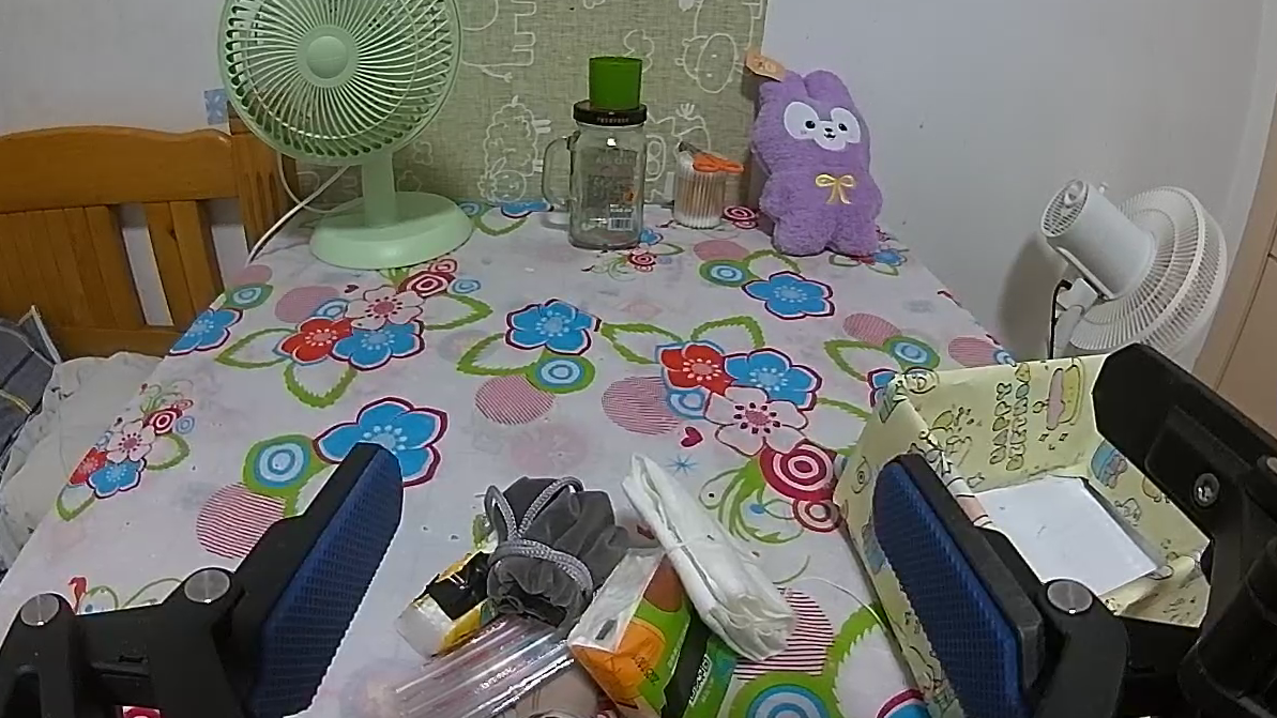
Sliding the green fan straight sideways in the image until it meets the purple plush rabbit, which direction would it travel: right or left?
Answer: Right.
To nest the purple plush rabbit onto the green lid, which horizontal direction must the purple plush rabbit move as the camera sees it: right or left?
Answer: Left.
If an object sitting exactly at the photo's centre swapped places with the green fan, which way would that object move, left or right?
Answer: Left.
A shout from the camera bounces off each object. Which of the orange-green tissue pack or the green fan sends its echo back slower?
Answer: The green fan.
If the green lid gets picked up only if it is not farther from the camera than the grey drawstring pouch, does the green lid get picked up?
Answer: No.
